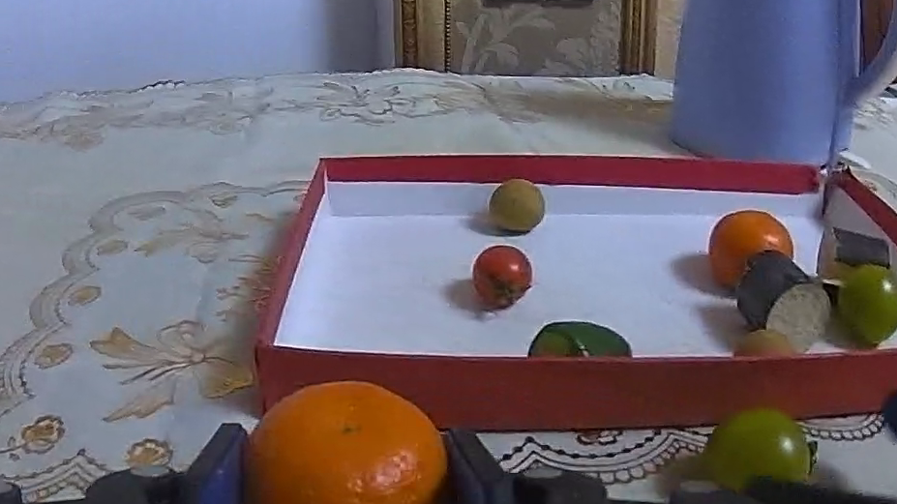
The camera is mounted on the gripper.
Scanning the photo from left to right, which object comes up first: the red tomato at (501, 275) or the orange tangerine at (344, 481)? the orange tangerine
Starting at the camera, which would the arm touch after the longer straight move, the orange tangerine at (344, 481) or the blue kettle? the blue kettle
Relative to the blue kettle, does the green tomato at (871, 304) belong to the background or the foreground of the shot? the foreground
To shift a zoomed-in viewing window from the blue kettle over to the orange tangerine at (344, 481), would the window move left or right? left
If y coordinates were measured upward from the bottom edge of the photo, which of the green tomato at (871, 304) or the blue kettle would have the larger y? the blue kettle
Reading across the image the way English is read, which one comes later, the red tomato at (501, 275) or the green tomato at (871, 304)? the green tomato
